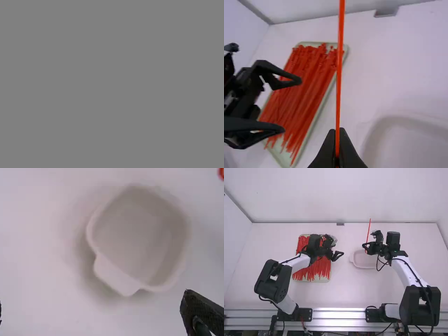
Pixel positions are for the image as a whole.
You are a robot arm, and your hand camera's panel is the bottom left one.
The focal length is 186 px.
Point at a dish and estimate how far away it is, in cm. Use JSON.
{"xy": [138, 246], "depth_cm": 31.7}
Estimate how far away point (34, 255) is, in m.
0.253
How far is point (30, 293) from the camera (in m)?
0.223
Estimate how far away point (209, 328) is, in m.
0.072
